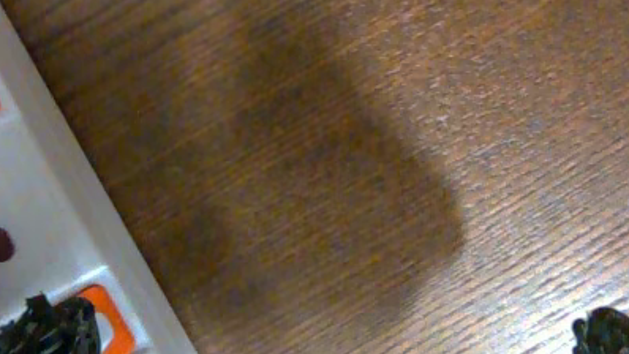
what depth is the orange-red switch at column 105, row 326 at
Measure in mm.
Looks like 106mm.
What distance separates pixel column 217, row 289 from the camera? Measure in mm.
It's roughly 127mm from the lens.
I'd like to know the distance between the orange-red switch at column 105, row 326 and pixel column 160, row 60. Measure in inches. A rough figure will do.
I get 2in.
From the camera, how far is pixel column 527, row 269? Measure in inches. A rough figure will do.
5in from the camera.
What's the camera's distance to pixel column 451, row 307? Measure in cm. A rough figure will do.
Roughly 13cm.
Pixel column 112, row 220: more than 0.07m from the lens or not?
Yes.
